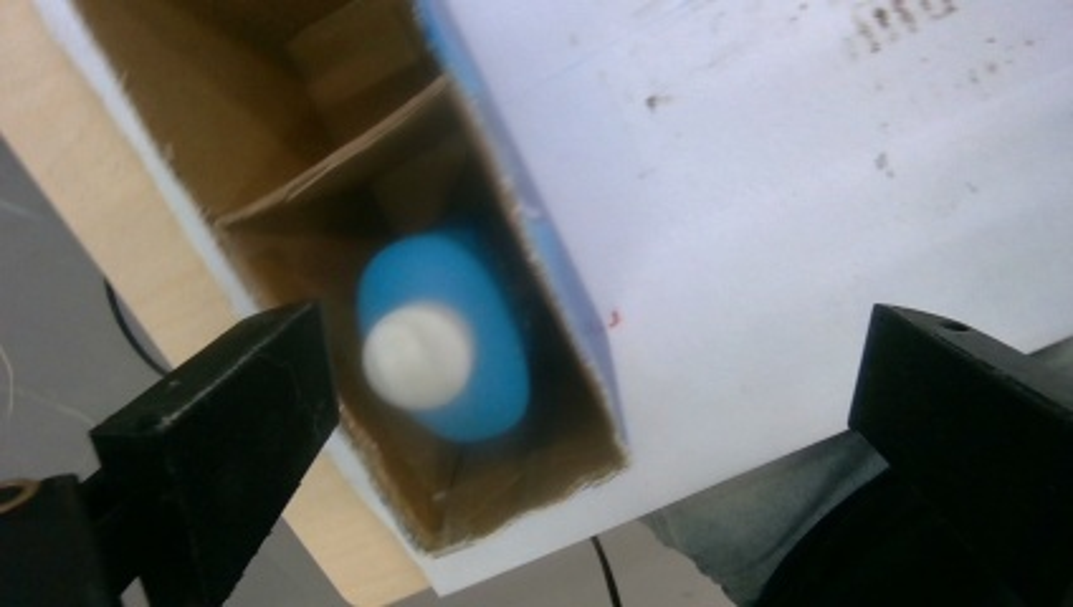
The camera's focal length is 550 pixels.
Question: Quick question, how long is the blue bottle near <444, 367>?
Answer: A ruler laid along the blue bottle near <444, 367> would read about 7.8cm.

